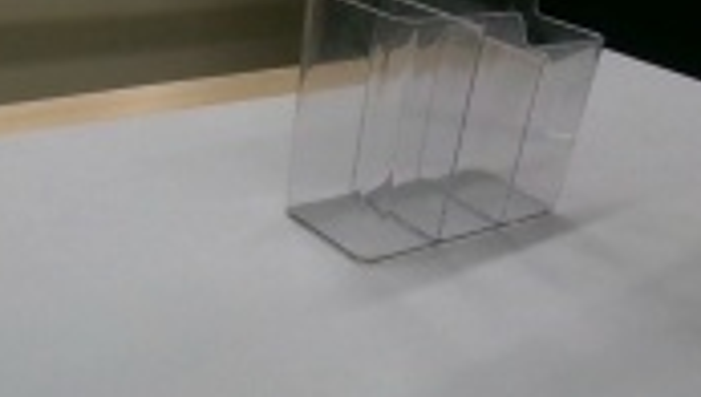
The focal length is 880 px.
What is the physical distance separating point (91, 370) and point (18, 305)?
0.157ft

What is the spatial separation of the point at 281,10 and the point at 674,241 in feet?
5.16

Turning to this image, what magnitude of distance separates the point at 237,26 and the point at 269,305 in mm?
1588

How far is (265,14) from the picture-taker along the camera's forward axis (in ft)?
6.21

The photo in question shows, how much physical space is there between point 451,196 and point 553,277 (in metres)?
0.06

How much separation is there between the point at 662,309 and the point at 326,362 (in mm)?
151

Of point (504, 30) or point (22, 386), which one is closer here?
point (22, 386)

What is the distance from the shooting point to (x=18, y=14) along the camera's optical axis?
1.52 metres

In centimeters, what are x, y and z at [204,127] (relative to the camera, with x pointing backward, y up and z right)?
(-48.7, 3.8, -8.1)

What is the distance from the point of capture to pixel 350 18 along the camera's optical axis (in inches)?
13.69

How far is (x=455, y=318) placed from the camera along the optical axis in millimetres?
339

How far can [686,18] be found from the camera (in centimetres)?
122.0

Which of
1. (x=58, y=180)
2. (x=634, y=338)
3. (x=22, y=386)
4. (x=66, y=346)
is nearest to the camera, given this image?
(x=22, y=386)

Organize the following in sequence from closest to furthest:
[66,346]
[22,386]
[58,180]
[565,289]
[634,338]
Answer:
[22,386], [66,346], [634,338], [565,289], [58,180]

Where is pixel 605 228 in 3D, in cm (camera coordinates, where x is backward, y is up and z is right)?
(-43.4, -1.6, 12.0)

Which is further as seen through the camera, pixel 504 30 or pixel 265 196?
pixel 265 196

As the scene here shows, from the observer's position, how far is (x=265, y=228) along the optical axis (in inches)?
15.19

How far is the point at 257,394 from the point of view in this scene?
27.7 cm

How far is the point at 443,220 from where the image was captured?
0.39 meters

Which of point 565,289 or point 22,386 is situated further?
point 565,289

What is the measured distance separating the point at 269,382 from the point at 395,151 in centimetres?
11.2

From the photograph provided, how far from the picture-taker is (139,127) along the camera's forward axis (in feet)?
1.55

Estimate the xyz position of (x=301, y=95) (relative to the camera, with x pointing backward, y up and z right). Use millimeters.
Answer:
(-375, 42, -21)
